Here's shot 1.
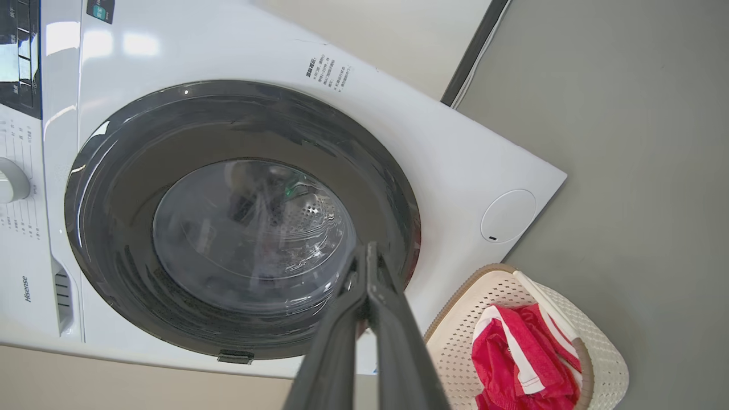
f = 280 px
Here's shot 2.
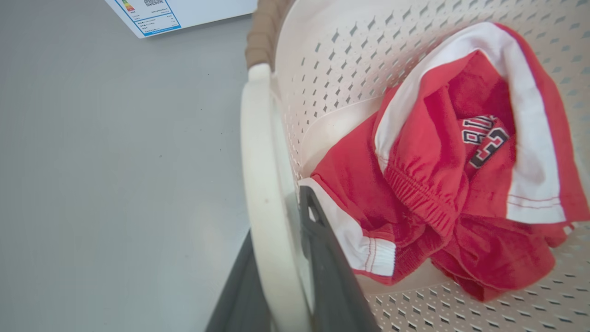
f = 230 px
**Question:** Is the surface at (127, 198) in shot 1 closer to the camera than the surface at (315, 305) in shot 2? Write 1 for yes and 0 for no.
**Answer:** 0

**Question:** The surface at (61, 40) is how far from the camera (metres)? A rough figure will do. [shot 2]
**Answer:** 0.23 m

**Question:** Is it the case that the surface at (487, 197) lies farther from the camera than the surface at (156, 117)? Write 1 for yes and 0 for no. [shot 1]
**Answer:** 1

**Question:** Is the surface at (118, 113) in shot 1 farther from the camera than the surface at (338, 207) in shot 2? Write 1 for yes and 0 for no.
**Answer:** 1

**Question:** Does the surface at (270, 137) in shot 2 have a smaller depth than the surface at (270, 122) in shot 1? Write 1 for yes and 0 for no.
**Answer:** 1

